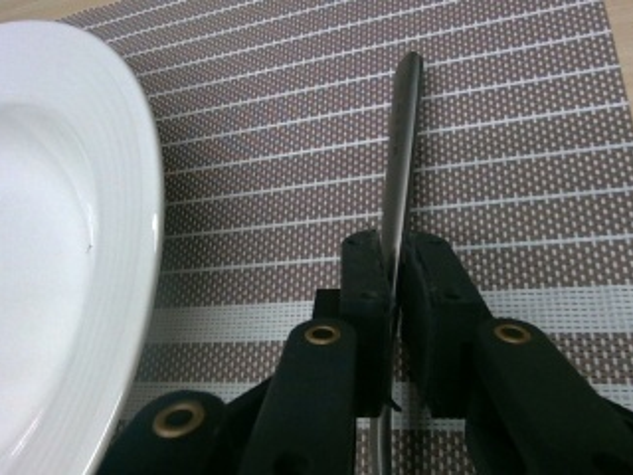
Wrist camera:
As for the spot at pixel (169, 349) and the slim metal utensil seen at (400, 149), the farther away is the spot at pixel (169, 349).
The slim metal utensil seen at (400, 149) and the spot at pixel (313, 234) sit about 0.037 m from each other.
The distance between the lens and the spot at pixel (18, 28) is 0.167 m.
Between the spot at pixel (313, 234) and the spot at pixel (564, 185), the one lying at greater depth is the spot at pixel (313, 234).
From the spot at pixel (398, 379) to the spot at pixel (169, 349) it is 0.078 m.
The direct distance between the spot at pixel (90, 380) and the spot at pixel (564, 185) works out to 0.130 m.
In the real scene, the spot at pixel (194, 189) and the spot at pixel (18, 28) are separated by 0.089 m, point to point.
